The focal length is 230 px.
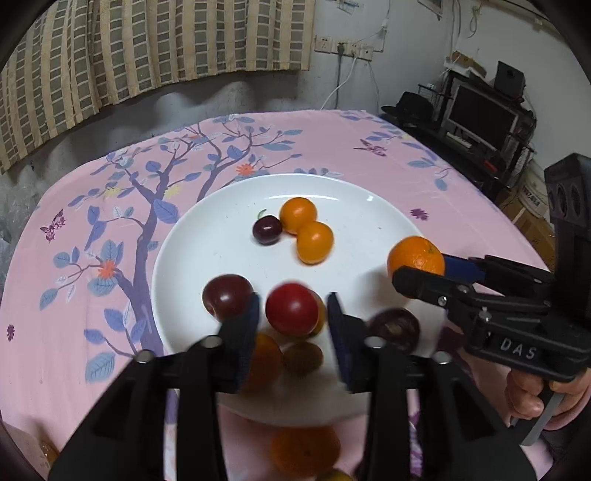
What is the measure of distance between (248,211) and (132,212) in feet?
0.536

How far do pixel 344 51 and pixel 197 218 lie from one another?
109.8 centimetres

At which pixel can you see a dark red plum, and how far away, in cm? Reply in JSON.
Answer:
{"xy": [227, 296], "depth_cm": 15.0}

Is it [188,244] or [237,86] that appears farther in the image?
[237,86]

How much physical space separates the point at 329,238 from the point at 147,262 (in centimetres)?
18.7

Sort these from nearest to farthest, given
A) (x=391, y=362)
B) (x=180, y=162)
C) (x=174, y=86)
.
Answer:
(x=391, y=362) < (x=180, y=162) < (x=174, y=86)

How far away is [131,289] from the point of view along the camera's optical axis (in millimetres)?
180

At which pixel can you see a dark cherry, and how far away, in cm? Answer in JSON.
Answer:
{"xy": [267, 230], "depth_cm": 21.6}

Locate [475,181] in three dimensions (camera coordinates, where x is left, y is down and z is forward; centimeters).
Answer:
(-78.7, -26.8, 71.6)

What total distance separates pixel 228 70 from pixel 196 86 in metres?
0.139

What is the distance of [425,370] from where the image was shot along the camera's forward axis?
0.209 feet

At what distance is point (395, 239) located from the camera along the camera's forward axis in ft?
0.766

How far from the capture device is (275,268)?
21.2cm

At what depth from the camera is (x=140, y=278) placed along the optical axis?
0.623 ft

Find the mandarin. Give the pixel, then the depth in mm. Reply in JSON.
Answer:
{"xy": [416, 259], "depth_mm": 135}

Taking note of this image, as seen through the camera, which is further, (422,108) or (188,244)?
(422,108)

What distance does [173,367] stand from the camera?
67mm

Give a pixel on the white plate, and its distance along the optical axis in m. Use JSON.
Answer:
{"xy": [369, 218], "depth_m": 0.255}

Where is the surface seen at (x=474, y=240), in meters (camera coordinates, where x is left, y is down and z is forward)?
(-0.263, -0.004, 0.251)

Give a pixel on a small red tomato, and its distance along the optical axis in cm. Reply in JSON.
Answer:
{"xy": [292, 309], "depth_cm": 11.8}

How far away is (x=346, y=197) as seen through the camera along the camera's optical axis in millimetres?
266

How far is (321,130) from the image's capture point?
1.467 ft

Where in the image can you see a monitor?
(480,118)
